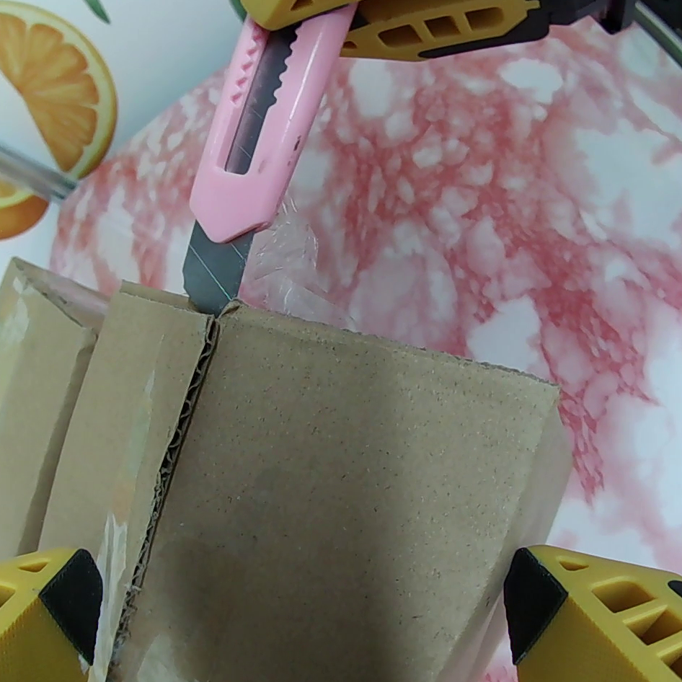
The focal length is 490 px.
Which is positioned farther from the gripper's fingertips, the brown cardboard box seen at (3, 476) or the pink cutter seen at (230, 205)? The brown cardboard box.
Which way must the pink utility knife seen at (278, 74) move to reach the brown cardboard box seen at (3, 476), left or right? Left.
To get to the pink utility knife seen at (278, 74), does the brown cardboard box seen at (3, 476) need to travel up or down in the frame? Up.
